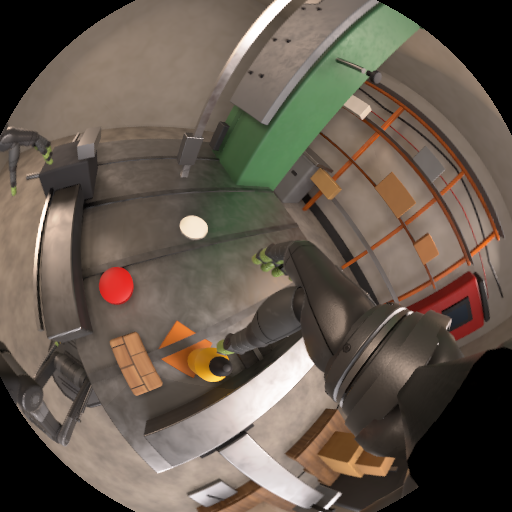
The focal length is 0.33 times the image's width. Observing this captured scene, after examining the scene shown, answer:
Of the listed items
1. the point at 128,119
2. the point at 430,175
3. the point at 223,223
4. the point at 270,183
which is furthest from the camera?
the point at 128,119

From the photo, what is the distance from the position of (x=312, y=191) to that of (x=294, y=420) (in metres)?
3.649

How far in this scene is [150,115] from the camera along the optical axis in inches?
81.52

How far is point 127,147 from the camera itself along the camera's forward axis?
22.76 inches

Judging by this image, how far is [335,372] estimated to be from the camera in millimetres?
53

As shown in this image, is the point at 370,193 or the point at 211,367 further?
the point at 370,193

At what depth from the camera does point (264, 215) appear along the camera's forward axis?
0.791 metres

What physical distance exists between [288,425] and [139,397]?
1579 mm

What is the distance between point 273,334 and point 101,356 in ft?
1.428

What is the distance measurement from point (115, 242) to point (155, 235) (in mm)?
134

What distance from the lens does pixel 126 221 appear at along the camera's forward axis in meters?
0.431

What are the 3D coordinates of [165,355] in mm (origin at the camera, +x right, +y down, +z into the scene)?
(-214, 236, 316)

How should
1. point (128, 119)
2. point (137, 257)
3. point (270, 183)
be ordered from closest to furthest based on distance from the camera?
point (137, 257)
point (270, 183)
point (128, 119)

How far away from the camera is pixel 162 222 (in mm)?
502

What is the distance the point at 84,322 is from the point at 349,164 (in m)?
3.160

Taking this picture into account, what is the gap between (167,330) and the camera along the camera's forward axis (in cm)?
35.7

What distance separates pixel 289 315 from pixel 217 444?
14.90 inches

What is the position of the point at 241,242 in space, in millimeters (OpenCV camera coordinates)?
(-54, -50, 630)

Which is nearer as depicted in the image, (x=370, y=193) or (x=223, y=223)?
(x=223, y=223)

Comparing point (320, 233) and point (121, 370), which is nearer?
point (121, 370)

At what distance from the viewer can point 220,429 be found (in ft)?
0.700

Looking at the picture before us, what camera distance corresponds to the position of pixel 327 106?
1.738 ft

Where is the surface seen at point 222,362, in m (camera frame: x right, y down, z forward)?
(-0.051, 0.161, 0.219)
